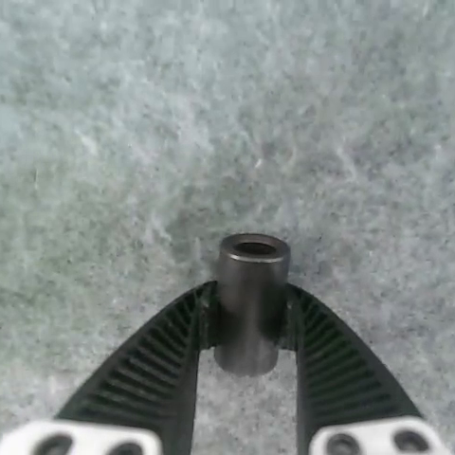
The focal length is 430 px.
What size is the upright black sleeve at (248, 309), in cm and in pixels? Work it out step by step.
Actual size: about 3.9 cm
Endpoints: (243, 375), (255, 233)
Size in pixels = sqrt((255 - 243)^2 + (375 - 233)^2) = 143 px
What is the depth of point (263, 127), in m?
0.118
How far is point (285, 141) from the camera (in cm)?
11.9
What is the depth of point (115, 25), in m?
0.113
